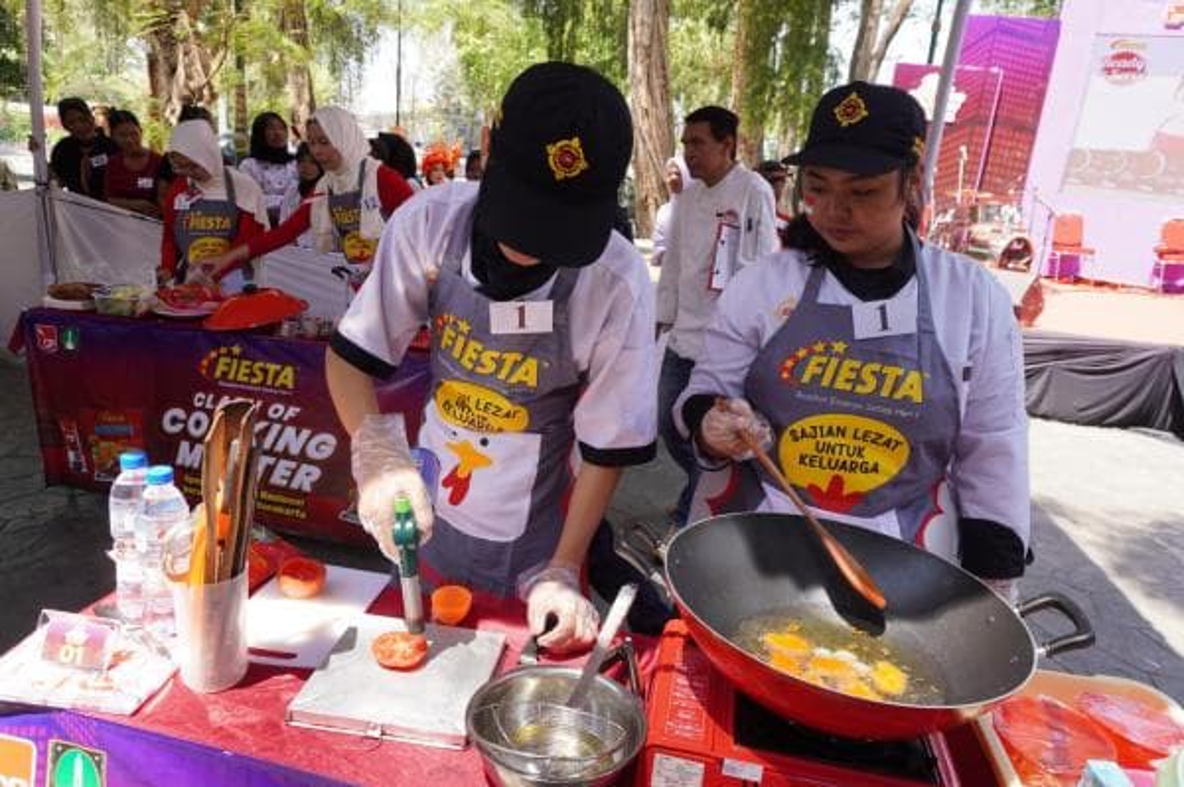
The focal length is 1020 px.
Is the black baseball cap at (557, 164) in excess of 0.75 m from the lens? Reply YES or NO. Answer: YES
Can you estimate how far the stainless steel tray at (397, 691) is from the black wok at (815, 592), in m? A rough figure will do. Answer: About 0.5 m
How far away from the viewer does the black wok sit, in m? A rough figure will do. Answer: About 1.3 m
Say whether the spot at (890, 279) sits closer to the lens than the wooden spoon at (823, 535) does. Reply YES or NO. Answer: NO
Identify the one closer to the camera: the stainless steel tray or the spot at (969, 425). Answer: The stainless steel tray
